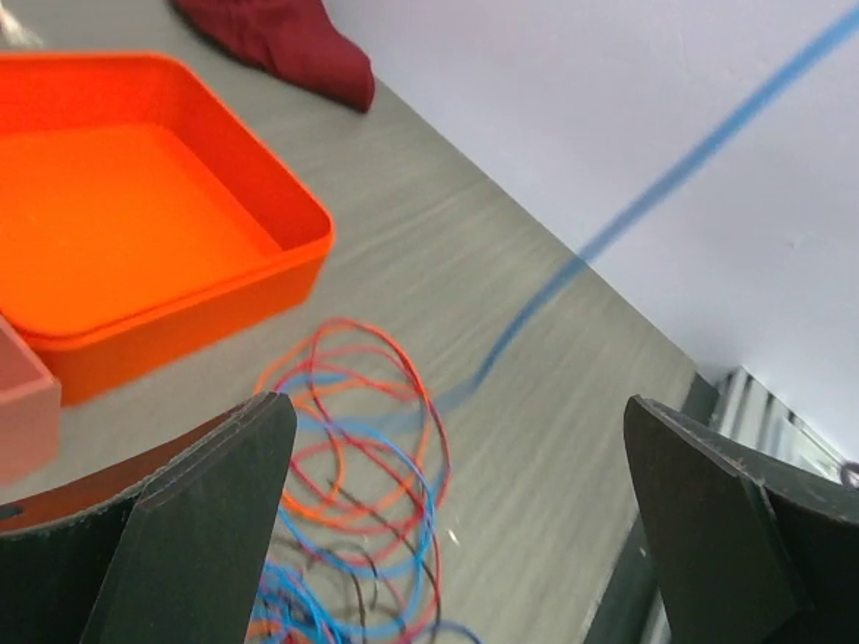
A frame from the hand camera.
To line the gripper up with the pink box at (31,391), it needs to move 15.9cm left.
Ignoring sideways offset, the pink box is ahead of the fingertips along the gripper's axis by 4.1cm.
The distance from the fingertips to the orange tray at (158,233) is 30.0cm.
